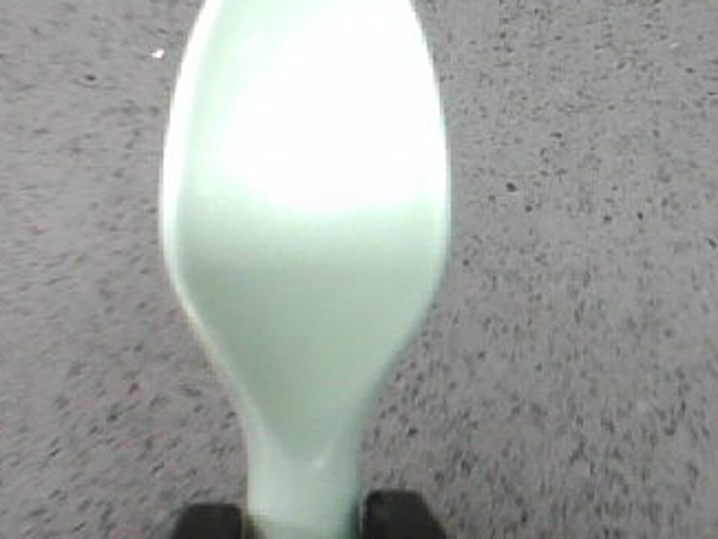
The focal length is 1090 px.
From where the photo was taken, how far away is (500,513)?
31.8cm

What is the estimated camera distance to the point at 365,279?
0.440 feet

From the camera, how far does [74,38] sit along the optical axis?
36.4 cm

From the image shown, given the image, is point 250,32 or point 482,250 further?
point 482,250

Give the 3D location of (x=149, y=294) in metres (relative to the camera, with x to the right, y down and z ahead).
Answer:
(-0.065, 0.008, 0.334)

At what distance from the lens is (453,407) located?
32.8 centimetres

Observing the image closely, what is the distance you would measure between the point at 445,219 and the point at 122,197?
8.83 inches

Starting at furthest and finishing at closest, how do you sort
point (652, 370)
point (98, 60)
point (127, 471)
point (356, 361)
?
point (98, 60) → point (652, 370) → point (127, 471) → point (356, 361)

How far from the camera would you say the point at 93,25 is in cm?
36.6

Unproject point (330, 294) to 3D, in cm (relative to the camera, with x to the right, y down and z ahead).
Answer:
(-0.3, 0.3, 13.3)

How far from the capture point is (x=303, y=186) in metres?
0.138

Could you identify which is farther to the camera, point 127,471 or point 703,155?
point 703,155

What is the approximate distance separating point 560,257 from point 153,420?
0.136 m

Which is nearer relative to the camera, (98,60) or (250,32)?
(250,32)

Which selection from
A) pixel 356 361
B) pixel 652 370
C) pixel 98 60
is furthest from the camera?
pixel 98 60

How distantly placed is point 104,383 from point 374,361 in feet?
0.689

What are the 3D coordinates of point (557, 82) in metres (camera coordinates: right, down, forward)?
(0.066, -0.062, 0.370)

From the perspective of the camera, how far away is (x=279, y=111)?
14.1cm

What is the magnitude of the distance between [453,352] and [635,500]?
67 mm

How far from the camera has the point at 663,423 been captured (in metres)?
0.331

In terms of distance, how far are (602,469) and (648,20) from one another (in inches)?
6.14

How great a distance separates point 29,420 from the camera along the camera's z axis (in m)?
0.316

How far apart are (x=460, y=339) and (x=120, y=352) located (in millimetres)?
104
